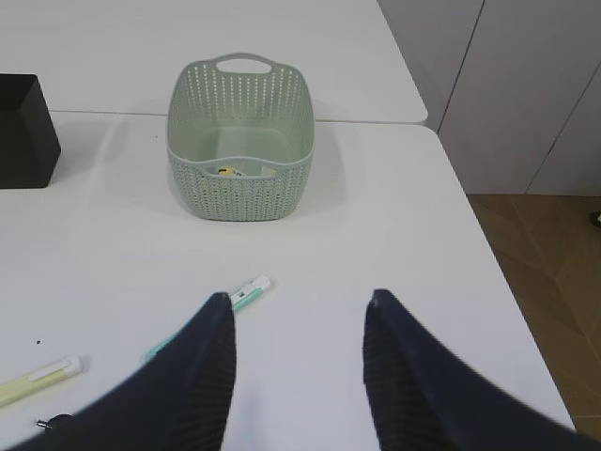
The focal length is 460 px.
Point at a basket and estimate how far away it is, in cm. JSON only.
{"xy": [240, 129], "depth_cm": 62.9}
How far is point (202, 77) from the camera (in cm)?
57.9
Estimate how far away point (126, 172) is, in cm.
55.2
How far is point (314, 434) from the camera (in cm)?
35.3
